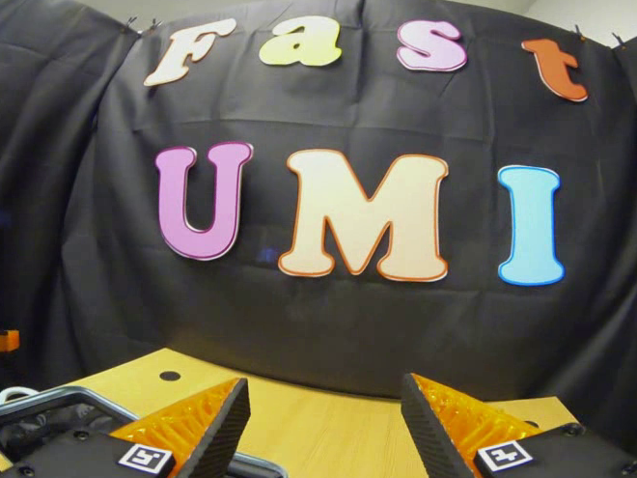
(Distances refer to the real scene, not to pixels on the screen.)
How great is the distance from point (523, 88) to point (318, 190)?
66.0cm

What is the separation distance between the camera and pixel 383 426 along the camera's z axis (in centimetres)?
54.4

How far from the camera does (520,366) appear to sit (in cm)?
58.4

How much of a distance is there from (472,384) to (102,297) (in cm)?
108.9

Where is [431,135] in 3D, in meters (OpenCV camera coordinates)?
(0.267, -0.280, 0.663)

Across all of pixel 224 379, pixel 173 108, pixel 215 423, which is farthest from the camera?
pixel 173 108

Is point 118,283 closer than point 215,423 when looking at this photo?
No

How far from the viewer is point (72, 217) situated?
792 millimetres

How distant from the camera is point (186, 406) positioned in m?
0.108

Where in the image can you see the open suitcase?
(42, 415)

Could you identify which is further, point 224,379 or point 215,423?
point 224,379

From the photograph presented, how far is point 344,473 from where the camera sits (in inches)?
15.35

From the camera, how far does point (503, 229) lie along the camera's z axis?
613 millimetres

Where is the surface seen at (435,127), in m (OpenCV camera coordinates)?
(0.279, -0.305, 0.664)

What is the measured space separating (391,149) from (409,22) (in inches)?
20.67

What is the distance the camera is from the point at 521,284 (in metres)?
0.588

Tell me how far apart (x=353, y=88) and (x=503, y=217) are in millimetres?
513

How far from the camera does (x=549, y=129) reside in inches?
23.27
